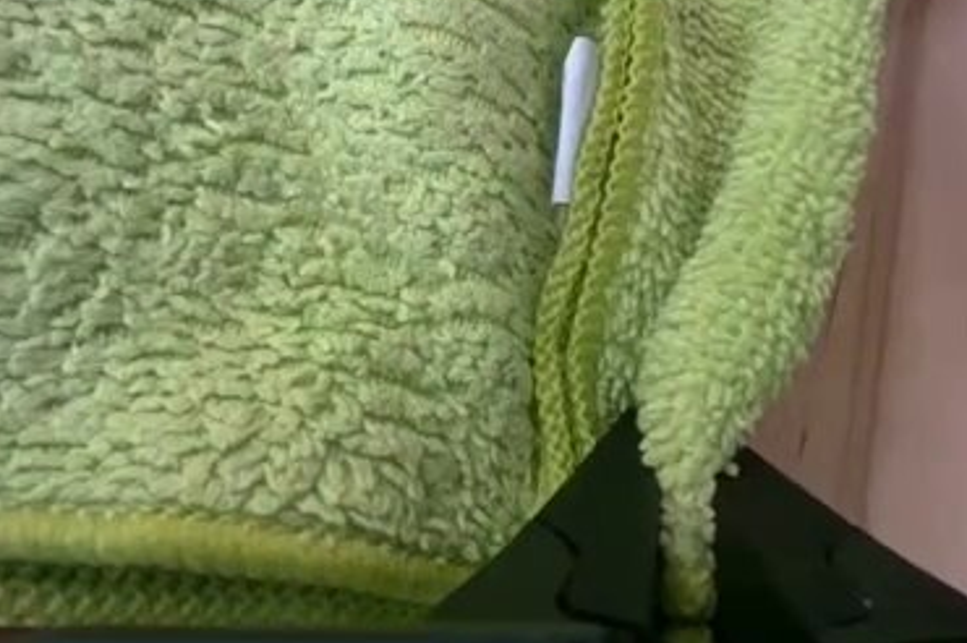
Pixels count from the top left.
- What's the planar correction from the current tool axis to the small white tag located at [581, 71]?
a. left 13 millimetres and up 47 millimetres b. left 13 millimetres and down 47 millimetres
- a
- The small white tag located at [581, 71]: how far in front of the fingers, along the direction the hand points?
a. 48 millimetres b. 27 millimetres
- b
